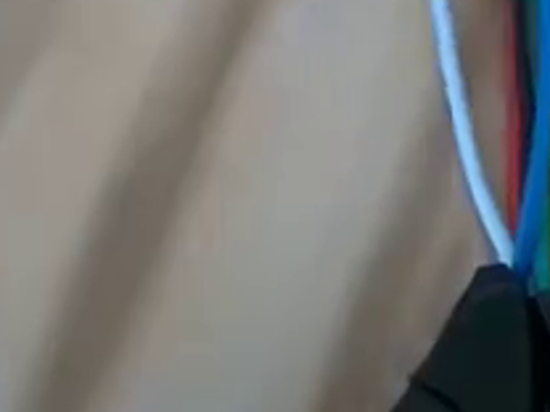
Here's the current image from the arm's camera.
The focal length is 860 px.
How far back from the lens is the spot at x=104, y=138? Report lengths in metres. Leave out the unit.
=> 0.120
Camera distance of the spot at x=390, y=262? Report lengths in metres. Leave out the unit.
=> 0.112
How far into the scene is the spot at x=442, y=136, counting from the camera? Report lengths in metres. Leave out the unit.
=> 0.117
Estimate how far from the lens the spot at x=371, y=355 is. Report lengths in metres. Leave out the unit.
=> 0.109
